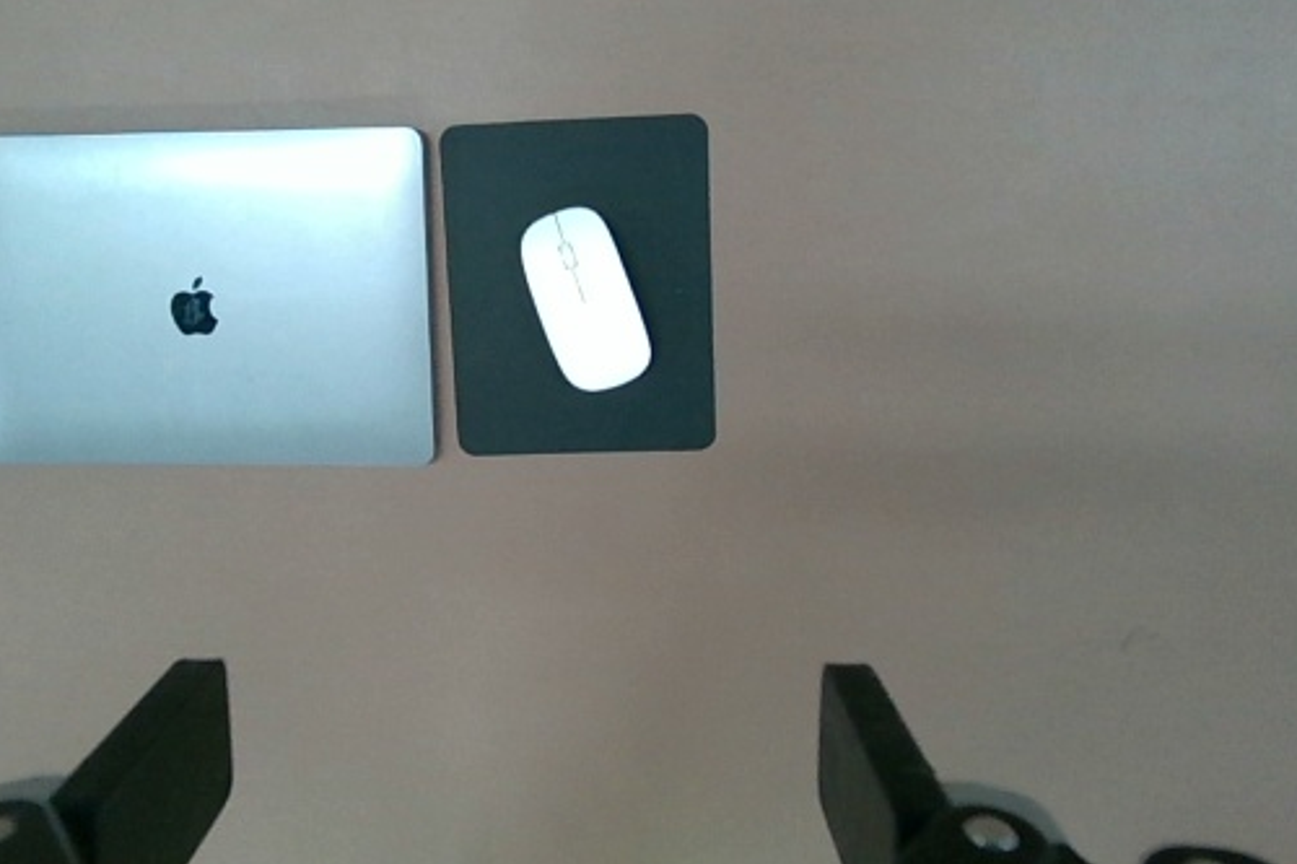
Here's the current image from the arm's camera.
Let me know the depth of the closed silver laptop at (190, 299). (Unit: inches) 24.9 inches.
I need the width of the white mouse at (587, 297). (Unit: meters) 0.056 meters.
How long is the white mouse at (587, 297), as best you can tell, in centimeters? 11.1 centimeters.
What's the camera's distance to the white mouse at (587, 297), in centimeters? 60.0 centimeters.
